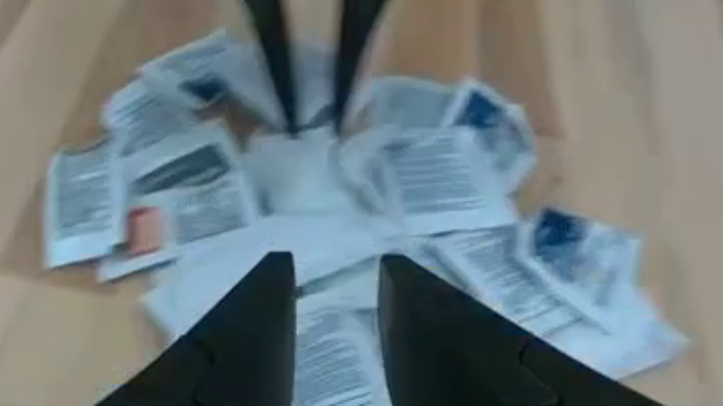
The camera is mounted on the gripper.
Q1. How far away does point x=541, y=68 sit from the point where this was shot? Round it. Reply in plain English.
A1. About 13 inches from the camera.

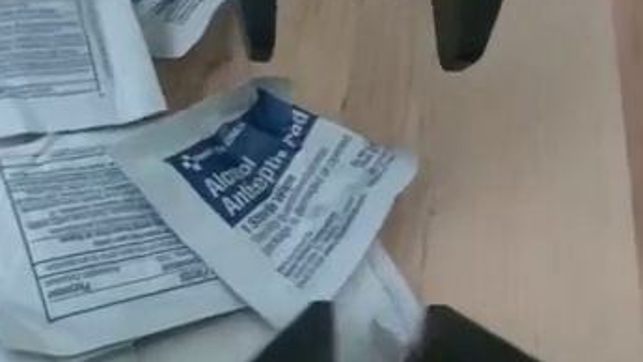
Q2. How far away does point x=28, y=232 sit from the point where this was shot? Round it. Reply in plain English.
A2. About 4 inches from the camera.

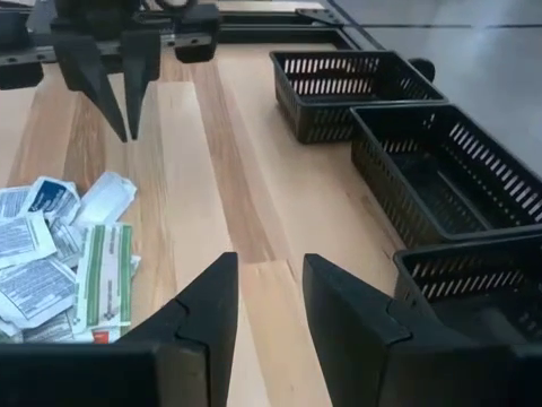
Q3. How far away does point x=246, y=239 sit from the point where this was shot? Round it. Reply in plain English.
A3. About 11 inches from the camera.

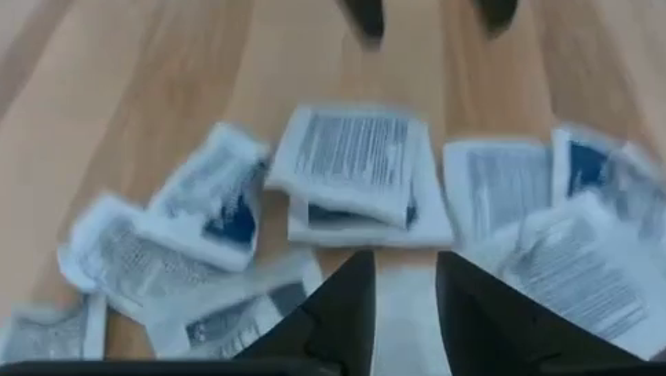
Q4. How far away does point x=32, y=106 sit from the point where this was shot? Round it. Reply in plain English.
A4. About 7 inches from the camera.

